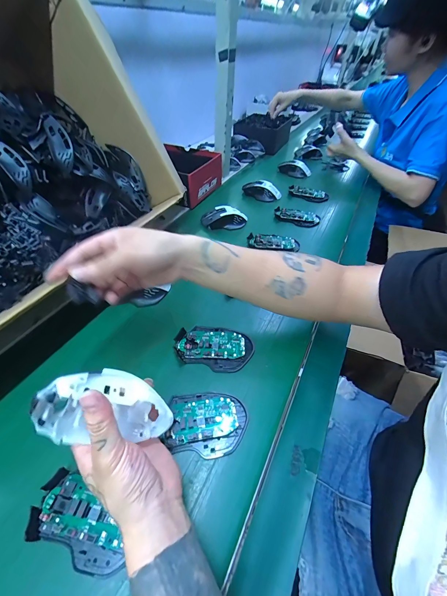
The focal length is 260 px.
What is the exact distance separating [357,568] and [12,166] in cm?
74.0

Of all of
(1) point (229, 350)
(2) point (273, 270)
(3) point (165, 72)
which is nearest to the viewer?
(2) point (273, 270)

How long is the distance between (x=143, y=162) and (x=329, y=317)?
0.434m

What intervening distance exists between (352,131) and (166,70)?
3.049ft

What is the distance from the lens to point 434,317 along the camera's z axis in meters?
0.235

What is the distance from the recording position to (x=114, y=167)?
1.637 feet

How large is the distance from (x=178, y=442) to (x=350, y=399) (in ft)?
1.087

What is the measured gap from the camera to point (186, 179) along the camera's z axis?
0.631 m

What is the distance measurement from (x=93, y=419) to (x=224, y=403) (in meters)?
0.174

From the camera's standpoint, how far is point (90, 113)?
0.469 m

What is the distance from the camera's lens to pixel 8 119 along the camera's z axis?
0.397 m

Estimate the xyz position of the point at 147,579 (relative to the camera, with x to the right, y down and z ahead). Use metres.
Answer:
(-0.053, 0.198, 0.180)

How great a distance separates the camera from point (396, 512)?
0.345 meters

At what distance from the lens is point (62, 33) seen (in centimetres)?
40.3

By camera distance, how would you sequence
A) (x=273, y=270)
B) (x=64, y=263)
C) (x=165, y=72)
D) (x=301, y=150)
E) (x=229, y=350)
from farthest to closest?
1. (x=301, y=150)
2. (x=165, y=72)
3. (x=229, y=350)
4. (x=273, y=270)
5. (x=64, y=263)

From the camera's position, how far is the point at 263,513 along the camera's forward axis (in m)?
0.270

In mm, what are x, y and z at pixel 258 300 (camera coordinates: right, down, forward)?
(47, 4, 347)

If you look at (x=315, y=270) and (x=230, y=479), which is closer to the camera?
(x=230, y=479)

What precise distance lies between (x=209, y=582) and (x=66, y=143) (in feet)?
1.960

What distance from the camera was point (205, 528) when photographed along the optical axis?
0.830 feet

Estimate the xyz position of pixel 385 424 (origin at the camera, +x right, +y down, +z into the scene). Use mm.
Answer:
(280, 219, 442)

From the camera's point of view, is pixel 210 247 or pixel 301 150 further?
pixel 301 150

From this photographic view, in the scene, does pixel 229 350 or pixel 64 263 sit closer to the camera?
pixel 64 263
